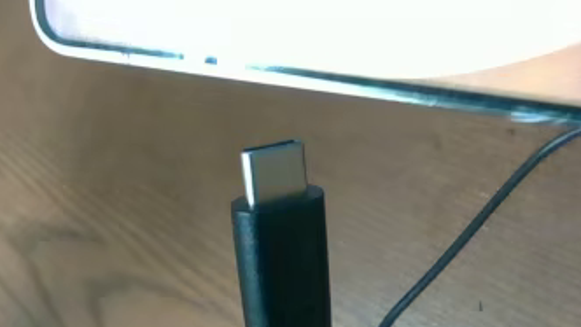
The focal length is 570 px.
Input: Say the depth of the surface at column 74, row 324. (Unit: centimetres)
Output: 39.5 cm
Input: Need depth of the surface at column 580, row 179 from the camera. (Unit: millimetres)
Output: 277 mm
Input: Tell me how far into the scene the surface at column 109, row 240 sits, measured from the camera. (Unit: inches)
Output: 15.9 in
